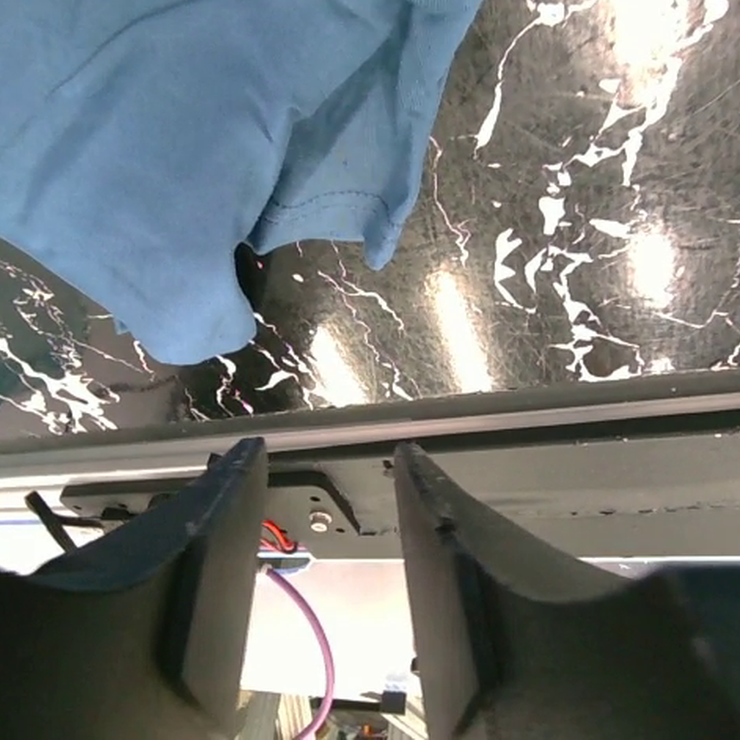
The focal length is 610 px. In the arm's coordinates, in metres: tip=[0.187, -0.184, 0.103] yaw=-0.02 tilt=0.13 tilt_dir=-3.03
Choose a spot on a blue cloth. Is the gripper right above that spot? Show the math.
Blue cloth: pixel (128, 131)
Spot straight below the gripper: (367, 236)
Gap right in the picture ~ -0.073 m
Gap up in the picture ~ 0.033 m
Picture right, in the arm's axes = (cos(yaw), sin(yaw)) = (cos(-0.02), sin(-0.02)) = (1.000, -0.020)
Picture up, in the arm's axes = (-sin(yaw), cos(yaw)) = (0.020, 1.000)
Move = gap right * picture right + gap up * picture up = -0.073 * (1.000, -0.020) + 0.033 * (0.020, 1.000) = (-0.072, 0.034) m
Target = tip + move = (0.187, -0.184) + (-0.072, 0.034) = (0.115, -0.150) m
Length of the move = sqrt((-0.072)**2 + 0.034**2) = 0.080 m
Lined up (within 0.02 m)? 0.080 >= 0.02, so no
